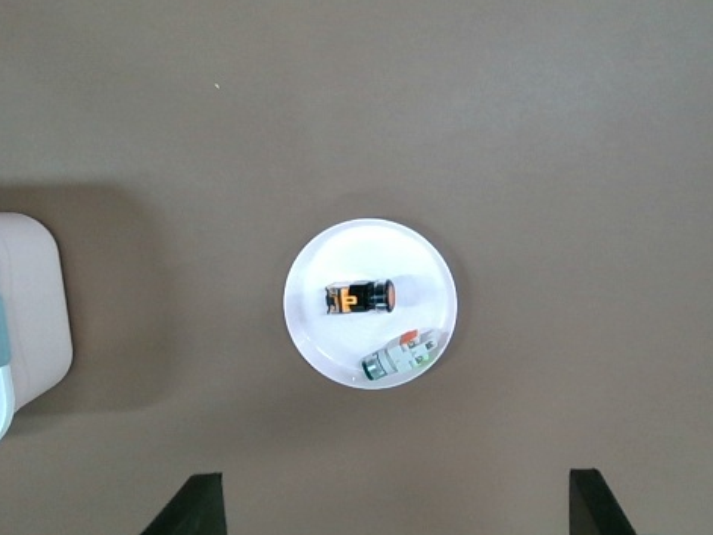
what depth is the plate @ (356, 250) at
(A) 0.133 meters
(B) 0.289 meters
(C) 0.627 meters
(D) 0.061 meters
(C) 0.627 meters
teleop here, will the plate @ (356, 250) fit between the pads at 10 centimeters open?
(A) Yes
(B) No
(B) No
